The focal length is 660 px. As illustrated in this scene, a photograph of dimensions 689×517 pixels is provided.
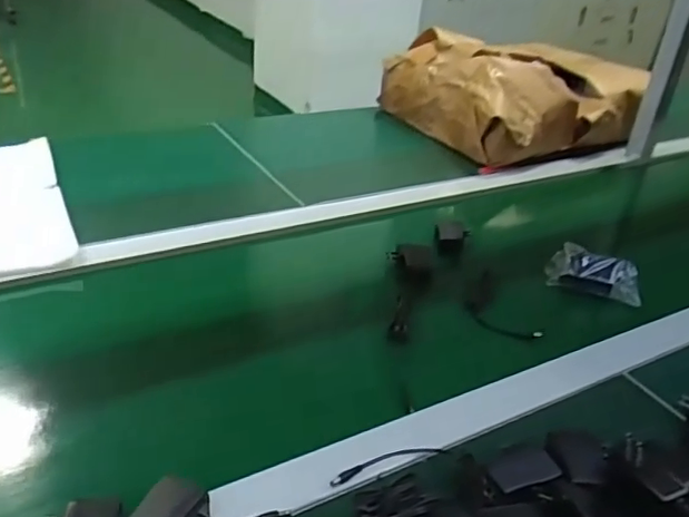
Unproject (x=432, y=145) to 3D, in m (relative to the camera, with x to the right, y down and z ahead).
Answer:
(0.183, -0.236, 1.378)

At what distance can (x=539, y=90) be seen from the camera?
4.120ft

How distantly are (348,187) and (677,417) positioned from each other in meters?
0.932

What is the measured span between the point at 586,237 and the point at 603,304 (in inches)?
23.65

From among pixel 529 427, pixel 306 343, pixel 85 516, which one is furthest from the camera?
pixel 306 343

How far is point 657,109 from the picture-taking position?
135.0cm

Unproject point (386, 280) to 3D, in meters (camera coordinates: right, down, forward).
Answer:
(0.060, 0.031, 0.933)

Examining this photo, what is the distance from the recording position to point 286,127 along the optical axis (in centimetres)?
167.5

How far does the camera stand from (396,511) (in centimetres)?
55.1

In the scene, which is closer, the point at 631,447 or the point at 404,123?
the point at 631,447

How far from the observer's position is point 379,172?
1466mm

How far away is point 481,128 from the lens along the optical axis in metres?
1.248

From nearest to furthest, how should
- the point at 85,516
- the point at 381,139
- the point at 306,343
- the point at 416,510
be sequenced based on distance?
the point at 85,516
the point at 416,510
the point at 306,343
the point at 381,139

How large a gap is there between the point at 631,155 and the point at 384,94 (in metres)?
0.546

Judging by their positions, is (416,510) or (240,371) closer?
(416,510)

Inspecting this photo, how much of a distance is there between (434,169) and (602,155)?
382 mm

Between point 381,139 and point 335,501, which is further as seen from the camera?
point 381,139

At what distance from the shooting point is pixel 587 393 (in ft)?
2.248

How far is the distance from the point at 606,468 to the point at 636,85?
1040 mm

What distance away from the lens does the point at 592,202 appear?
1.459 metres

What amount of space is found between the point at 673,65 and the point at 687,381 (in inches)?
29.45

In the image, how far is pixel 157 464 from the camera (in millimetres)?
876

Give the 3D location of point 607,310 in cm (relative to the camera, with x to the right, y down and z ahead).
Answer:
(37.1, 7.3, 93.4)
